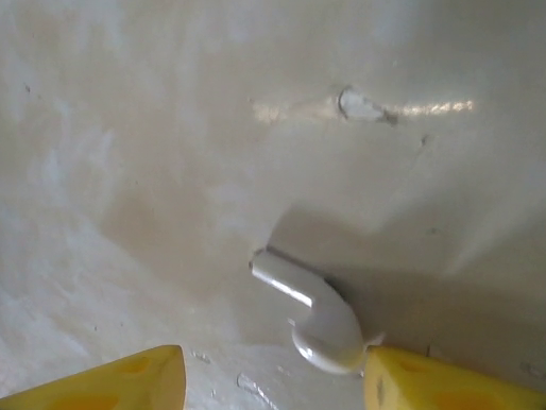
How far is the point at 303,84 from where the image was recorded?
0.282 feet

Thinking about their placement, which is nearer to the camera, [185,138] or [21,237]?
[185,138]

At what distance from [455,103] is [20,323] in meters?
0.192

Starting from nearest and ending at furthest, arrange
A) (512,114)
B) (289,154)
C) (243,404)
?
(512,114)
(289,154)
(243,404)

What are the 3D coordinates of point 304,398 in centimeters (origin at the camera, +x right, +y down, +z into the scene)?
(0.8, 4.9, 10.5)

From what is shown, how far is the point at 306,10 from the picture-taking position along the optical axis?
82 mm

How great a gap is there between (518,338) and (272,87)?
68 mm

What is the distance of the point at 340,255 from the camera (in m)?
0.091

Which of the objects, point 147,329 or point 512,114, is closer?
point 512,114

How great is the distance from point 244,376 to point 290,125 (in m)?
0.070

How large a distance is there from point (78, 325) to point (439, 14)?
6.05 inches

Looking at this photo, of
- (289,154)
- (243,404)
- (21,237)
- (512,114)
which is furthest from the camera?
(21,237)

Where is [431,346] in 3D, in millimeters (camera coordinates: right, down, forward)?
(32, 29, 85)

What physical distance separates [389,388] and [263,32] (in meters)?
0.074

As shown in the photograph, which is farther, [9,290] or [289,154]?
[9,290]

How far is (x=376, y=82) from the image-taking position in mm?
78

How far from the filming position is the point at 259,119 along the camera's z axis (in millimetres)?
94

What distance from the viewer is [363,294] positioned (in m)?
0.090

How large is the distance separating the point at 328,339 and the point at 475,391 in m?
0.030

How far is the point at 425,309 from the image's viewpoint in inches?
3.29

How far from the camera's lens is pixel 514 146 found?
0.226ft

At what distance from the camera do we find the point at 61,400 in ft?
0.225

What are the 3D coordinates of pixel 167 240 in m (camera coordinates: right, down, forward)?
(-0.030, 0.010, 0.119)
